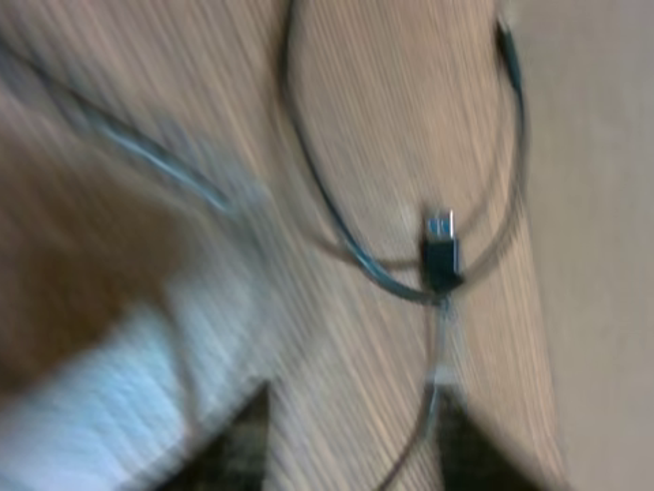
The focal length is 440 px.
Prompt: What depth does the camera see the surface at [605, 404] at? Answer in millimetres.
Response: 325 millimetres

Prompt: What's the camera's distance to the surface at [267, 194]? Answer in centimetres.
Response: 14.6 centimetres

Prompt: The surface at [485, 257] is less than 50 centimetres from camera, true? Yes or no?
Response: Yes

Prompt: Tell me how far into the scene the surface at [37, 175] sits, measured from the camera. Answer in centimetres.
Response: 10.4 centimetres

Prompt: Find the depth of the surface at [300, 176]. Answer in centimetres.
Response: 15.4 centimetres

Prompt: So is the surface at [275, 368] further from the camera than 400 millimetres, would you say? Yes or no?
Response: No

